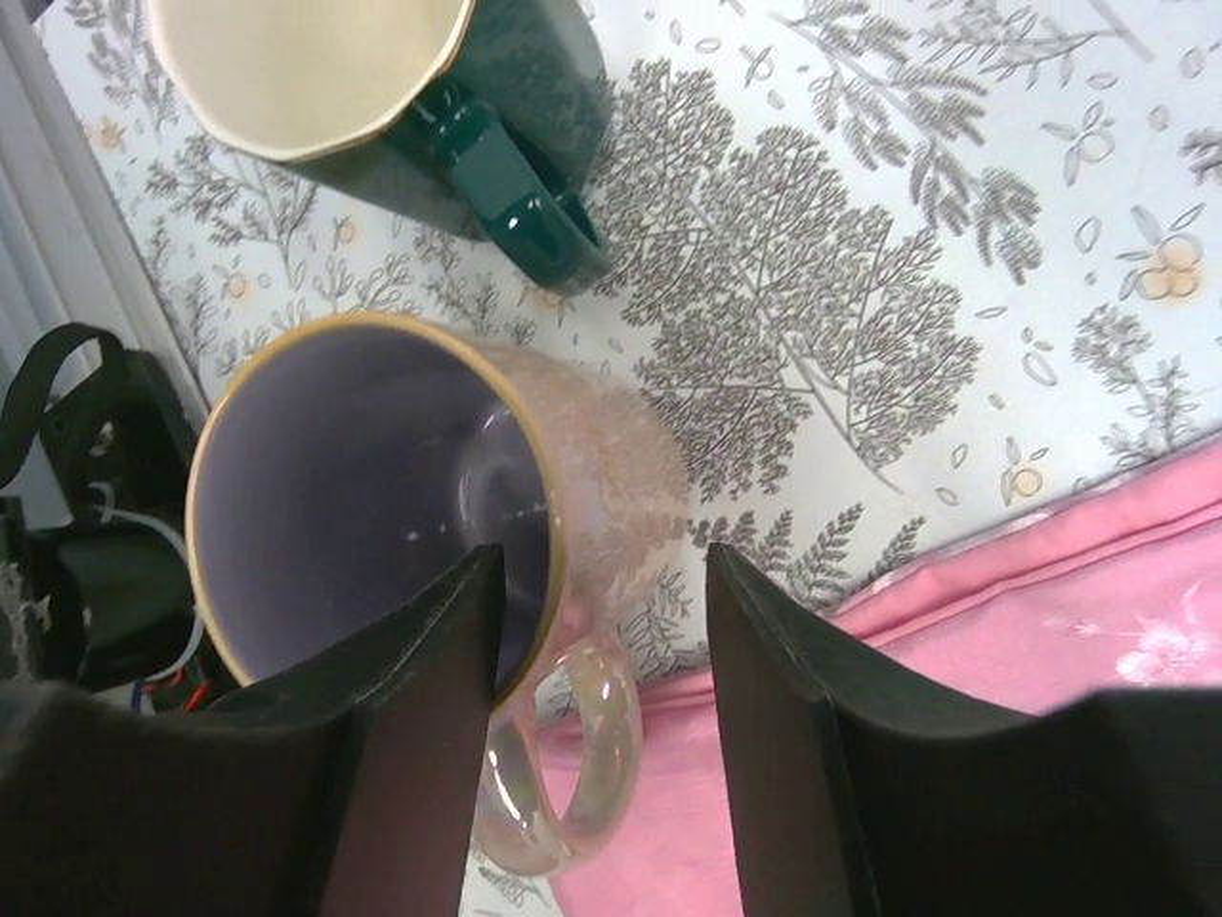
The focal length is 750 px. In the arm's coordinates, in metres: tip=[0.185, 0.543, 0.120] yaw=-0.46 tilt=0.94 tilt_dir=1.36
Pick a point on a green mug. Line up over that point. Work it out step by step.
Green mug: pixel (451, 113)
Spot straight below the gripper: (604, 563)
Offset right in the image ≈ -0.029 m
Offset up in the image ≈ 0.090 m
Image right, in the arm's axes = (cos(yaw), sin(yaw)) = (cos(-0.46), sin(-0.46)) = (0.896, -0.444)
Image up, in the arm's axes = (-sin(yaw), cos(yaw)) = (0.444, 0.896)
Move = offset right × image right + offset up × image up = -0.029 × (0.896, -0.444) + 0.090 × (0.444, 0.896) = (0.014, 0.094) m
Goal = tip + move = (0.185, 0.543) + (0.014, 0.094) = (0.199, 0.637) m
Length of the move = √(0.014² + 0.094²) = 0.095 m
Lined up to begin with (within 0.02 m)? 0.095 ≥ 0.02, so no
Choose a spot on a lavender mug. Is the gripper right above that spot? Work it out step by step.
Lavender mug: pixel (375, 447)
Spot straight below the gripper: (604, 563)
Offset right in the image ≈ -0.075 m
Offset up in the image ≈ 0.025 m
Image right, in the arm's axes = (cos(yaw), sin(yaw)) = (cos(-0.46), sin(-0.46)) = (0.896, -0.444)
Image up, in the arm's axes = (-sin(yaw), cos(yaw)) = (0.444, 0.896)
Move = offset right × image right + offset up × image up = -0.075 × (0.896, -0.444) + 0.025 × (0.444, 0.896) = (-0.056, 0.056) m
Goal = tip + move = (0.185, 0.543) + (-0.056, 0.056) = (0.129, 0.599) m
Length of the move = √((-0.056)² + 0.056²) = 0.079 m
Lined up (within 0.02 m)? 0.079 ≥ 0.02, so no
